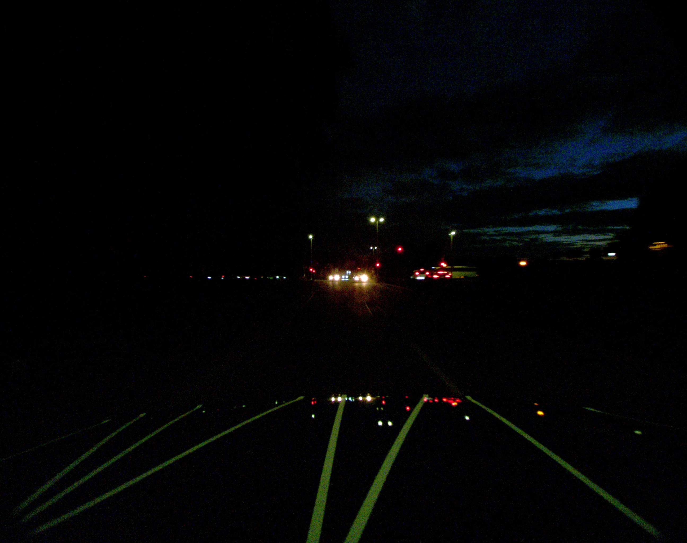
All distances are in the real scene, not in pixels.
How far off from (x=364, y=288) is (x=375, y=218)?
82.2 ft

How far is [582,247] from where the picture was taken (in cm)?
6769

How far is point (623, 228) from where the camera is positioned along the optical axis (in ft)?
106

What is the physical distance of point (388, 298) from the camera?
13.3 metres

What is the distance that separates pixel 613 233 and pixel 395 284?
1343 inches

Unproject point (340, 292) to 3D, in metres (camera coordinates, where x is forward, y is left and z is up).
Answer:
(18.92, 0.30, -1.44)

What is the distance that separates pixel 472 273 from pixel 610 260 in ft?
90.0

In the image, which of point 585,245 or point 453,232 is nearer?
point 453,232

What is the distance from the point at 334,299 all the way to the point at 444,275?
17673mm

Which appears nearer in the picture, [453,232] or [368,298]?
[368,298]

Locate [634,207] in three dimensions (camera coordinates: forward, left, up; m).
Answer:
(31.07, -37.26, 8.50)

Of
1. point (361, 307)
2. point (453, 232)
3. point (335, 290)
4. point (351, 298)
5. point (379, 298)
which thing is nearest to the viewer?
point (361, 307)

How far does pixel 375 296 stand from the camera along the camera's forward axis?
14.7 meters

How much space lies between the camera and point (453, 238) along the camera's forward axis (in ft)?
192

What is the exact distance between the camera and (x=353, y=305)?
1168cm

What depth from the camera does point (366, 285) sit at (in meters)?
24.3

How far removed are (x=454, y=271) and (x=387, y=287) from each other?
161 ft

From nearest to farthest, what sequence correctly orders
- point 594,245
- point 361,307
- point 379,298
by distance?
point 361,307 → point 379,298 → point 594,245

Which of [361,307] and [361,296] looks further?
[361,296]

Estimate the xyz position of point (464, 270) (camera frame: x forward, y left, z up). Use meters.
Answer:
(63.63, -31.63, 1.04)

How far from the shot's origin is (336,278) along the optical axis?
45.0 metres

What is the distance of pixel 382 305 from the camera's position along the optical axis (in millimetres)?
11124

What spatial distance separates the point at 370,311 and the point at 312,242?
54.9 meters
